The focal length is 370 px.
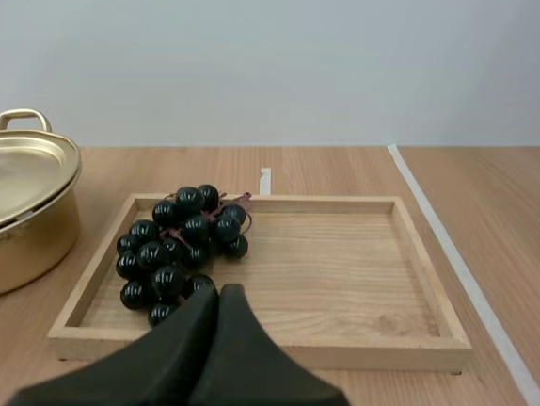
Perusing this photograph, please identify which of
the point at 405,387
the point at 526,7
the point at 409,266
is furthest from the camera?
the point at 526,7

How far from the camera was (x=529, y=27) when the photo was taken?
0.40m

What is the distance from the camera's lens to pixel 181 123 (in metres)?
0.47

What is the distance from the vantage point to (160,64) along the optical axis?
0.42 m

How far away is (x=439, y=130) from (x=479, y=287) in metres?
0.25

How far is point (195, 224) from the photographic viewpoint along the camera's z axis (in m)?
0.26

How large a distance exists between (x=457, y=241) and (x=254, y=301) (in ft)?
0.64

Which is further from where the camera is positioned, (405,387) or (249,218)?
(249,218)

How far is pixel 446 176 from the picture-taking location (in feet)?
1.37

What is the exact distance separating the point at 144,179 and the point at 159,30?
0.17m

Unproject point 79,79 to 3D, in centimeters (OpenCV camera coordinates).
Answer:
(-23.0, -14.9, 43.2)

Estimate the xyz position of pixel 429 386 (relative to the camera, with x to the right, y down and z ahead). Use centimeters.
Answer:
(9.6, 11.1, 22.1)

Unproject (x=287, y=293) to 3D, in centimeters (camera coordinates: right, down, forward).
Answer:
(1.3, 6.7, 27.0)

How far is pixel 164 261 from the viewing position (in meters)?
0.23

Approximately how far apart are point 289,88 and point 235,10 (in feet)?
0.34

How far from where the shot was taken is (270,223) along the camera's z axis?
33.6 centimetres

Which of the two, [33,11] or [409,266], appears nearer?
[409,266]

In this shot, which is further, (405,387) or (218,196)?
(218,196)

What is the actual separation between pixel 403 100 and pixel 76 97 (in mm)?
402

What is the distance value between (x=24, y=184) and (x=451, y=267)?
1.140 feet

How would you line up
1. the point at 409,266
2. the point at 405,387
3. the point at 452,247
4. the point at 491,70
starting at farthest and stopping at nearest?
1. the point at 491,70
2. the point at 452,247
3. the point at 409,266
4. the point at 405,387

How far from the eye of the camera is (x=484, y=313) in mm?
265

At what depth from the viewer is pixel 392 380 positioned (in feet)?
0.74
